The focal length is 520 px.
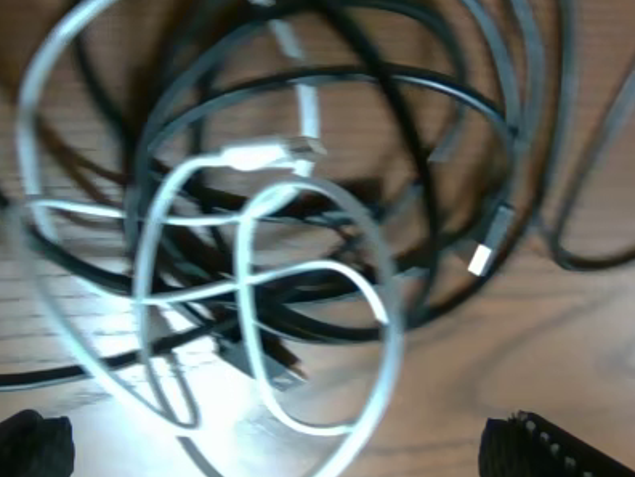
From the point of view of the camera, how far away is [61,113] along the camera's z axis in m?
0.146

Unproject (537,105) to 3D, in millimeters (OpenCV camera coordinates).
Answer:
(83, -50, 205)

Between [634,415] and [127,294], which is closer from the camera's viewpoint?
[127,294]

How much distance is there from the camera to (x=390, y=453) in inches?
9.96

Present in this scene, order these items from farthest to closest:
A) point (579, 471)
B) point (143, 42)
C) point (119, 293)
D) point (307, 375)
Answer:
point (307, 375) → point (119, 293) → point (143, 42) → point (579, 471)

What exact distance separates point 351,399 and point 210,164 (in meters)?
0.127

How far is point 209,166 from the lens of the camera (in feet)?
0.550

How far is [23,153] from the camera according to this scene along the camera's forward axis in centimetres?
14.4

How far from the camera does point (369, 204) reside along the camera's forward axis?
0.638 feet

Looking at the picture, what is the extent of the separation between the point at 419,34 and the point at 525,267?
4.52 inches

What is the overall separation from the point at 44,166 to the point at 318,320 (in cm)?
11.2

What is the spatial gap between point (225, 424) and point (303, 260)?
0.078 meters

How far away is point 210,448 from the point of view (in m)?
0.213

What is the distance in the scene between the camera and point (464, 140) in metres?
0.199

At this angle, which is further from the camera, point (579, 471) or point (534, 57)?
point (534, 57)

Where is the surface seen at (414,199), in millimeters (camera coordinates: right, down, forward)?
(36, -14, 201)

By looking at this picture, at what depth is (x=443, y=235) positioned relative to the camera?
21.1 cm

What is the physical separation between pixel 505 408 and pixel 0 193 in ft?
0.811

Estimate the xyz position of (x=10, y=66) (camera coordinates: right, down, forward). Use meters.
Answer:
(-0.084, -0.047, 0.137)

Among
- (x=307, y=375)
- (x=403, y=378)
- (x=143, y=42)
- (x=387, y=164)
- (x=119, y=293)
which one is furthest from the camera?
(x=403, y=378)

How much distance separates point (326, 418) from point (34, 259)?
0.138m

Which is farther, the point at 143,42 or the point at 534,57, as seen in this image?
the point at 534,57

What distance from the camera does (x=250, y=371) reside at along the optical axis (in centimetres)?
19.6
